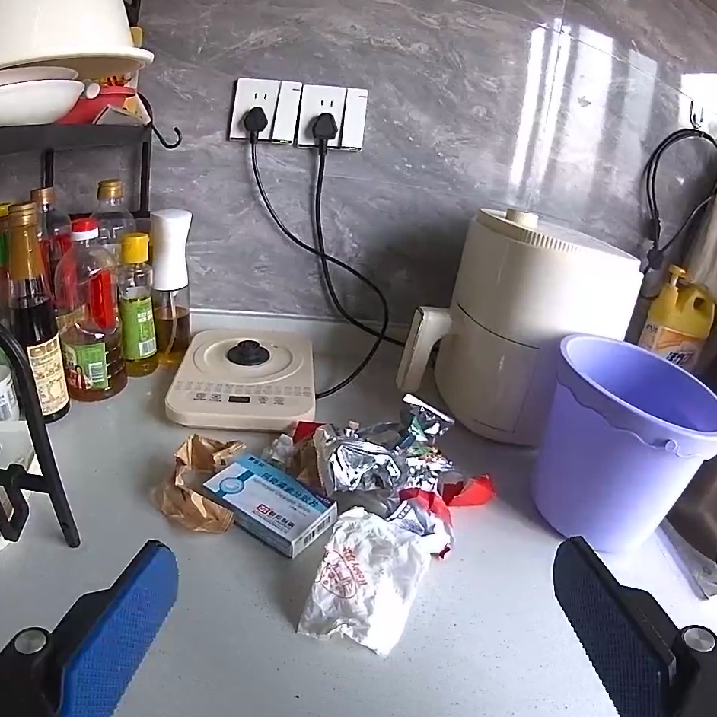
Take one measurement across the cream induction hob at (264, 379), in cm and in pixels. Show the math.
True size ~ 17.4 cm
Opposite edges: (174, 375), (315, 382)
Apparent size = sqrt((315 - 174)**2 + (382 - 375)**2) = 141 px
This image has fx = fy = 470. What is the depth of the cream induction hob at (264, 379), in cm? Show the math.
Distance = focal length * true size / apparent size = 470 * 17.4 / 141 = 58.0 cm
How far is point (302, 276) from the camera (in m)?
0.653
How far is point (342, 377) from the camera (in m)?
0.645
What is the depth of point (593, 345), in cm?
45.9
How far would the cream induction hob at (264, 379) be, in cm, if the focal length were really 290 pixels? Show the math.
Distance = focal length * true size / apparent size = 290 * 17.4 / 141 = 35.8 cm
